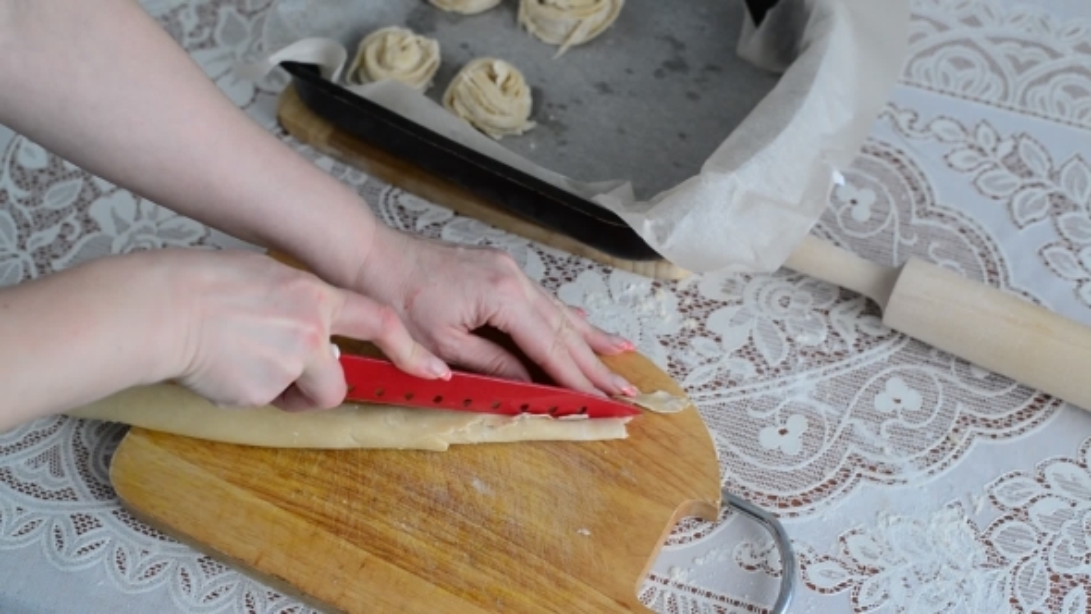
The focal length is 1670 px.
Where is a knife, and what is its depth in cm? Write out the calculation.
Pixel: (472, 394)
Edges: (346, 380), (638, 413)
Size in pixels = √((638 - 346)² + (413 - 380)²) = 294 px
Real size ≈ 17.2 cm
Depth = focal length · real size / size in pixels = 1670 · 17.2 / 294 = 97.7 cm
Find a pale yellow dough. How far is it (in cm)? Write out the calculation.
Pixel: (335, 424)
Edges: (69, 413), (624, 435)
Size in pixels = √((624 - 69)² + (435 - 413)²) = 555 px
Real size ≈ 33.0 cm
Depth = focal length · real size / size in pixels = 1670 · 33.0 / 555 = 99.3 cm
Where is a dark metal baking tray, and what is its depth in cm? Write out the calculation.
Pixel: (470, 167)
Edges: (285, 67), (655, 259)
Size in pixels = √((655 - 285)² + (259 - 67)²) = 417 px
Real size ≈ 27.7 cm
Depth = focal length · real size / size in pixels = 1670 · 27.7 / 417 = 110.9 cm
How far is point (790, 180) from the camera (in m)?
1.093
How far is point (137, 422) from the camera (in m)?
0.990
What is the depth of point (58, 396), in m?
0.821
